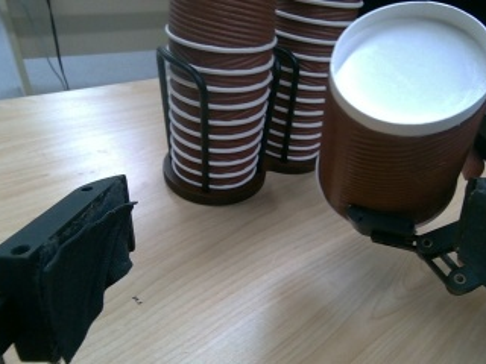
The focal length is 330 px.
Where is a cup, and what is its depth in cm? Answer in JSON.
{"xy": [415, 56], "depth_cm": 14.4}
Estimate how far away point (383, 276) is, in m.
0.27
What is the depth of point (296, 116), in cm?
33.7
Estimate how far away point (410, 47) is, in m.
0.15
